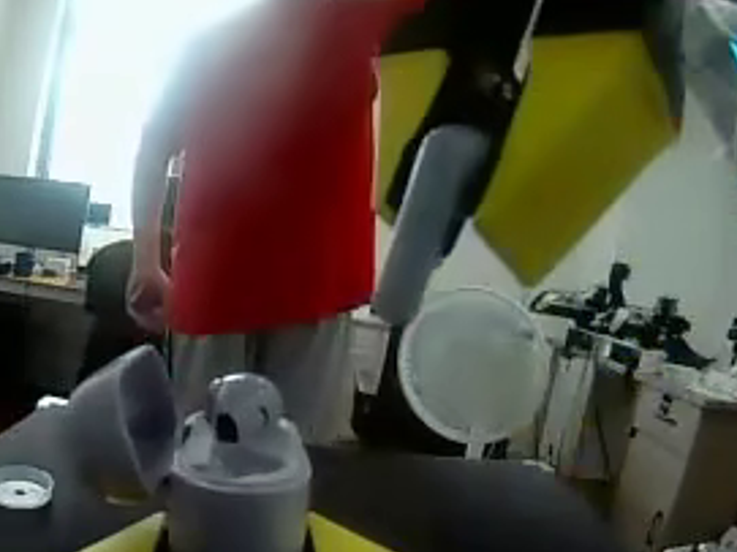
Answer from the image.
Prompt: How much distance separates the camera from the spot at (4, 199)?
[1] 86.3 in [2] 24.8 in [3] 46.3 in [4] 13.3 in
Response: 1

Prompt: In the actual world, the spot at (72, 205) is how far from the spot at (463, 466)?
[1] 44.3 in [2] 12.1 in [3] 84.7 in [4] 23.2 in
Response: 3

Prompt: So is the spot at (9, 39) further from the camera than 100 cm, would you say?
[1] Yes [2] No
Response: 1

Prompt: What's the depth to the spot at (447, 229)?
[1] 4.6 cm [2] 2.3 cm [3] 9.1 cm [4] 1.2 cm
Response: 3

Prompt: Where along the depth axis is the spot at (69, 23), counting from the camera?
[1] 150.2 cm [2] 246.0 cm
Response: 2

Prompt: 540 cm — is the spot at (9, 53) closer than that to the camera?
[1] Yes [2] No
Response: 1

